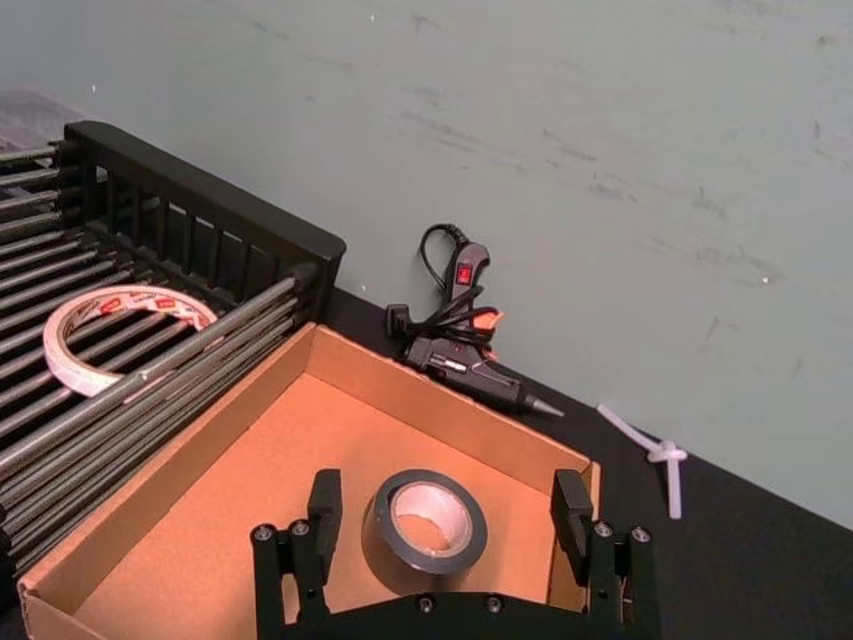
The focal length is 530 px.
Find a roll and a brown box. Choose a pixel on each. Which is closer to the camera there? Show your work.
Roll: pixel (440, 526), depth ≈ 28.8 cm
Brown box: pixel (155, 566), depth ≈ 22.9 cm
Depths: 22.9 < 28.8
Answer: brown box
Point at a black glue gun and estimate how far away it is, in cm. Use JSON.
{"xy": [448, 347], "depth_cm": 38.2}
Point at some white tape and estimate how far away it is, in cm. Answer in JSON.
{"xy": [72, 372], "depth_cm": 27.0}
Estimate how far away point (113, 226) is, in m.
0.381
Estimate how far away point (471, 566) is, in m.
0.248
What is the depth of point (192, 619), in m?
0.217
